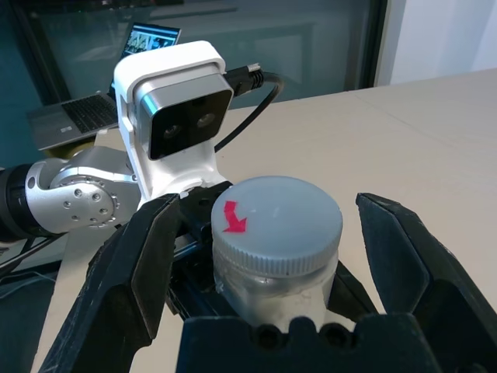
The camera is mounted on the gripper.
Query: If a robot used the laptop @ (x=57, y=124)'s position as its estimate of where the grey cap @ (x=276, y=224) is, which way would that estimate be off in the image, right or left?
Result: left
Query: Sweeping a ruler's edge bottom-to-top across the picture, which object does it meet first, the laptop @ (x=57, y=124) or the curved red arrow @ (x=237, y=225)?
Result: the curved red arrow
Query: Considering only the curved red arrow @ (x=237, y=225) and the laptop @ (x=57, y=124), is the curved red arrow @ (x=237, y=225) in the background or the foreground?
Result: the foreground
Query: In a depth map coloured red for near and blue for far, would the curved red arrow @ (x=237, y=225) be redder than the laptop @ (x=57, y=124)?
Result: yes
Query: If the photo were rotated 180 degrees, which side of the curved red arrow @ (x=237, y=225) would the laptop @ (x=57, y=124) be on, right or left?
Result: right
